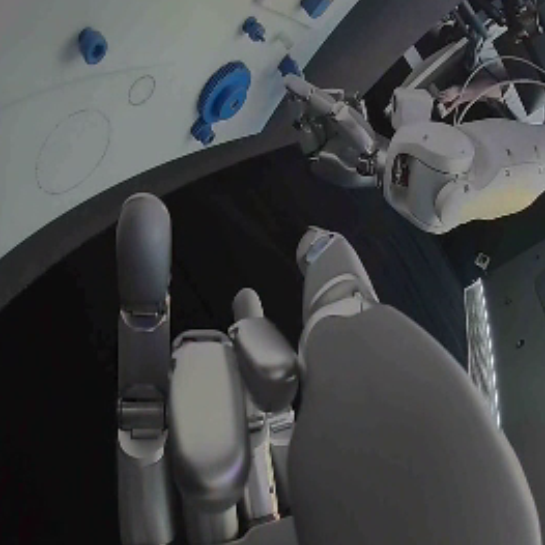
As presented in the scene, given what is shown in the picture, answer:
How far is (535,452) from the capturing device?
0.828 metres

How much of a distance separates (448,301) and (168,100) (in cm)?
228.9

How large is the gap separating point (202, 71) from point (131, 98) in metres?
0.072

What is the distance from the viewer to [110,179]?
0.254 m

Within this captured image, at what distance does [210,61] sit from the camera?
24.1 centimetres

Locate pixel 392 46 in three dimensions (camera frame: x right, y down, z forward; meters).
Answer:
(0.233, -0.407, 0.513)

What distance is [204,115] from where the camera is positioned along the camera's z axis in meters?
0.280

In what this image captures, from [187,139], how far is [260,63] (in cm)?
10.6

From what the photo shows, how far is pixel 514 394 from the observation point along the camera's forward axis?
45.17 inches

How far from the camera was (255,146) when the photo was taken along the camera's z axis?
1.714 feet

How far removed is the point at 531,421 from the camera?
0.950m

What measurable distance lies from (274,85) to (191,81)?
0.155 metres

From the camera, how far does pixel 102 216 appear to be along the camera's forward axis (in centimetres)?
29.2

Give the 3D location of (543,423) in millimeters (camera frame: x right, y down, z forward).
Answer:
(1394, 559, 880)

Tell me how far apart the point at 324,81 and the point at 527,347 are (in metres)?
1.844

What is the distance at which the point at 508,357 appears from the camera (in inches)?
53.49

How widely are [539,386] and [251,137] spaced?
5.773 ft

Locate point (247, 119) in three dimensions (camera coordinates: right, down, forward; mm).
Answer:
(-40, -177, 392)
